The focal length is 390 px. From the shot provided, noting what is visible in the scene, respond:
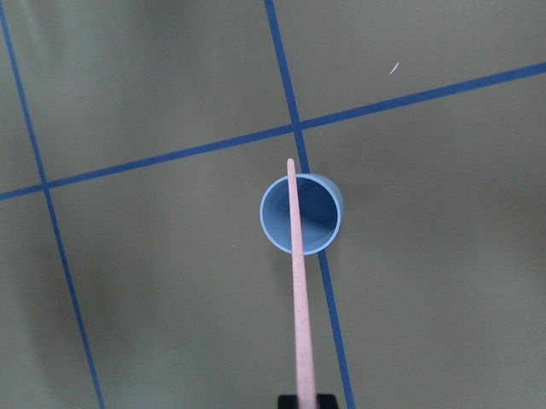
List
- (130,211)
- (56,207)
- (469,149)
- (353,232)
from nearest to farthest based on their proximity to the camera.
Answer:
(469,149)
(353,232)
(130,211)
(56,207)

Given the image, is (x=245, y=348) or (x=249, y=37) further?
(x=245, y=348)

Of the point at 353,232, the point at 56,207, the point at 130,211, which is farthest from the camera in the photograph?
the point at 56,207

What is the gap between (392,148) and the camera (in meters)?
0.442

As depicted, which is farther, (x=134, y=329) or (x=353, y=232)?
(x=134, y=329)

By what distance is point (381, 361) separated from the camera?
482 millimetres

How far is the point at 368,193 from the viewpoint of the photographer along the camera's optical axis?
17.99 inches

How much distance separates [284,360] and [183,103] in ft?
1.186

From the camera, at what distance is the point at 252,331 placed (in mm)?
528

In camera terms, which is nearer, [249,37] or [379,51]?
[379,51]

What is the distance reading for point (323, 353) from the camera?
50.3cm

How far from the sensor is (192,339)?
0.560 meters

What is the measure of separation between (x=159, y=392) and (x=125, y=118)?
0.405 meters

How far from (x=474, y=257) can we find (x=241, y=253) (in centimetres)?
27.5

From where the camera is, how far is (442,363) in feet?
1.509

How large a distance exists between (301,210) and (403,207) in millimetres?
119

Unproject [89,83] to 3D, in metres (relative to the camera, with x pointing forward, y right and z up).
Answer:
(0.547, -0.257, 0.167)

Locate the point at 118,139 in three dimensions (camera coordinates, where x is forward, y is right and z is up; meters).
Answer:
(0.546, -0.216, 0.089)

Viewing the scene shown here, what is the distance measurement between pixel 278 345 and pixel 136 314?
0.218 meters

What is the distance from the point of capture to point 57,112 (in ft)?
1.874

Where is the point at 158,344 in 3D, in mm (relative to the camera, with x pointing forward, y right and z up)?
(579, -170, -208)

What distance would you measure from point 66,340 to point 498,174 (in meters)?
0.660

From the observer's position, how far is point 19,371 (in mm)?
677
